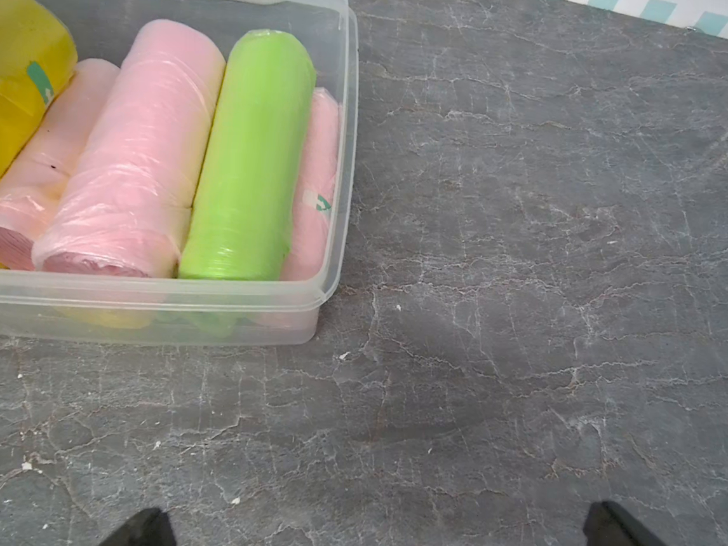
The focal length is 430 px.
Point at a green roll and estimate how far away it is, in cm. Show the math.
Position in the image: (238, 245)
Edges: (206, 148), (297, 170)
Size in the image = √((297 - 206)² + (170 - 148)²) = 94 px
Actual size ≈ 4.6 cm
Distance from the camera = focal length · actual size / size in the image = 430 · 4.6 / 94 = 21.0 cm
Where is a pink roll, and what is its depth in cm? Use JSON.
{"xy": [115, 232], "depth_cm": 18.4}
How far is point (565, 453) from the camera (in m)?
0.260
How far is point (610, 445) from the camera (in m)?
0.265
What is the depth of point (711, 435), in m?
0.274
